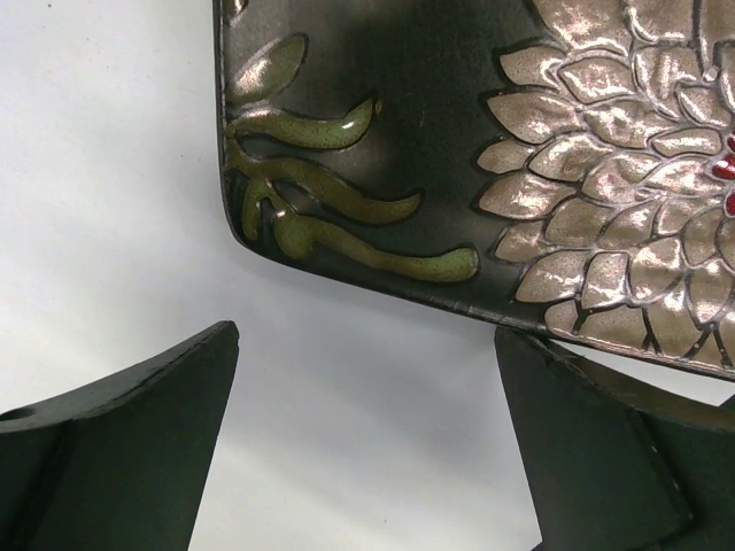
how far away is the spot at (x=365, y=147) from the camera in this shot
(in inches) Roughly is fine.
5
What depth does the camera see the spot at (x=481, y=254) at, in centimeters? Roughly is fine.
12
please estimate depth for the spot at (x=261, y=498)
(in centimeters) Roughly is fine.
22
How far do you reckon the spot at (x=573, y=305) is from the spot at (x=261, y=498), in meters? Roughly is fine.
0.18
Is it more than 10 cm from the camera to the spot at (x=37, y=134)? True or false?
true
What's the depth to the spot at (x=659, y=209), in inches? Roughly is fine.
4
